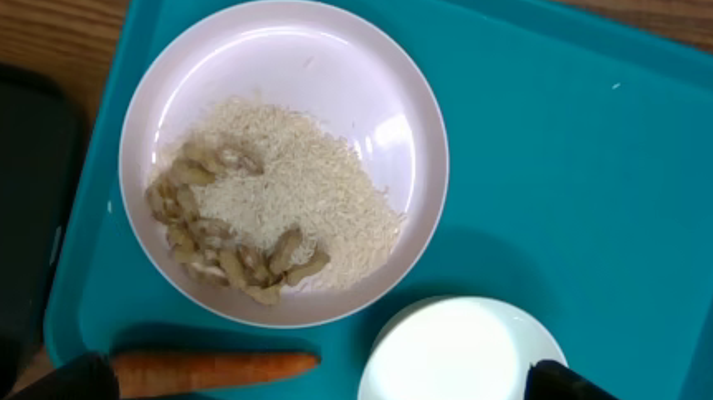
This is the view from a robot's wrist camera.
Because of the carrot, which side of the frame is the safe lane, left or right?
right
With col = 1 - int(2 * x / width), which index would the carrot get, column 1 or column 0?
column 1
